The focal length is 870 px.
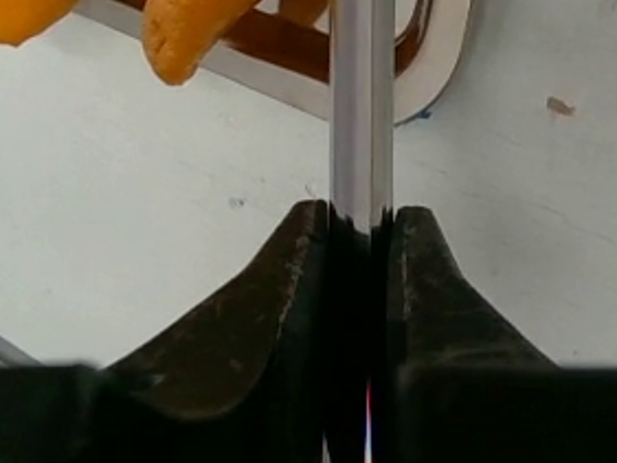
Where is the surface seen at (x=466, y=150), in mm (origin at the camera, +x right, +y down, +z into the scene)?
(42, -22, 227)

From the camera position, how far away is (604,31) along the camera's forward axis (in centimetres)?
19.1

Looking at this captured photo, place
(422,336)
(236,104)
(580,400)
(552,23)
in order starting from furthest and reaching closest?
(236,104), (552,23), (422,336), (580,400)

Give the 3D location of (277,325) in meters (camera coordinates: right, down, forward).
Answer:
(-0.003, 0.010, 0.094)

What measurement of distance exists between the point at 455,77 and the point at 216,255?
4.77 inches

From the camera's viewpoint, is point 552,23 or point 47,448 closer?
point 47,448

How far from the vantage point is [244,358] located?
0.086 meters

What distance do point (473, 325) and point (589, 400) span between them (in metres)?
0.059

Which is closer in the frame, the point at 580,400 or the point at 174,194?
the point at 580,400

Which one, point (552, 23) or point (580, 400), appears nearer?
point (580, 400)

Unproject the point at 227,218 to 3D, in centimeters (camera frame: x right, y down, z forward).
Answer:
(-2.7, -0.5, 29.5)

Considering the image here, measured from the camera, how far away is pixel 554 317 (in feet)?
0.767

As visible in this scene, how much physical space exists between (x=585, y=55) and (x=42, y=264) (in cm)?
25.6

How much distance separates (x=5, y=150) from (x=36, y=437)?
0.345 metres

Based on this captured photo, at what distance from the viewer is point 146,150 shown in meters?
0.306

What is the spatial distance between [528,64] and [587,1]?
0.023 m

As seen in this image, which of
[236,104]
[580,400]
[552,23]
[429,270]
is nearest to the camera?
[580,400]

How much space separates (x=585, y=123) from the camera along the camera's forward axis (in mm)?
204

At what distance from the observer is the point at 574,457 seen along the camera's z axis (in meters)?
0.032

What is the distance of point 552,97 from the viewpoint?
0.206m

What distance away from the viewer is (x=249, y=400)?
0.226 ft

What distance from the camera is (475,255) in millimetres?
241

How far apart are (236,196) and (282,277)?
0.593 feet
